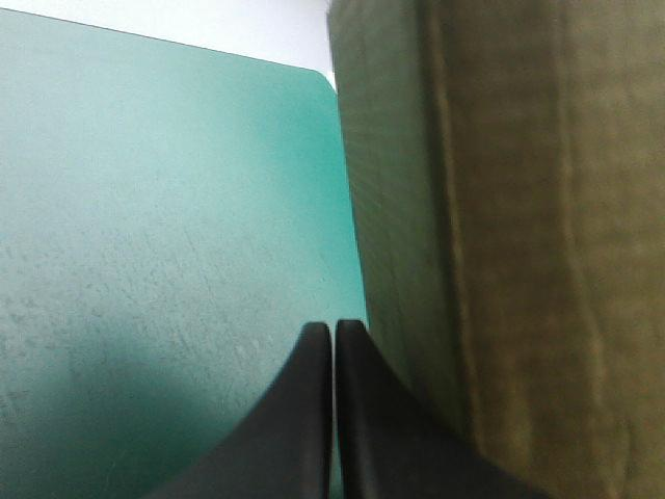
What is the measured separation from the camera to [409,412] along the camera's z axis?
3.09 inches

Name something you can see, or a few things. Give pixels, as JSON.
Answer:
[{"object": "wall", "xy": [499, 239]}]

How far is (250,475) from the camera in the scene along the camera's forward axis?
0.062 m

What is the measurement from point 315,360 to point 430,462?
0.035 meters

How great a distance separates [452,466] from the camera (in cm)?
6.4

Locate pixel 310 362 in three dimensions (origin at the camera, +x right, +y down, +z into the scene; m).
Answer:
(-0.003, 0.026, 0.095)

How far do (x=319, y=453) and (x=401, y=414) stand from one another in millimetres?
15

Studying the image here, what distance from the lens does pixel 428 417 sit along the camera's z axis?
0.077 meters

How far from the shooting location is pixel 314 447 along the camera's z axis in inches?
2.76

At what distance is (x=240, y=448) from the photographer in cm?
6.9

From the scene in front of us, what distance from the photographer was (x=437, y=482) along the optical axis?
0.060 meters

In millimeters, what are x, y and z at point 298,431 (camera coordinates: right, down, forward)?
(-4, 30, 73)

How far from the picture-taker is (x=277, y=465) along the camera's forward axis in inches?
2.55
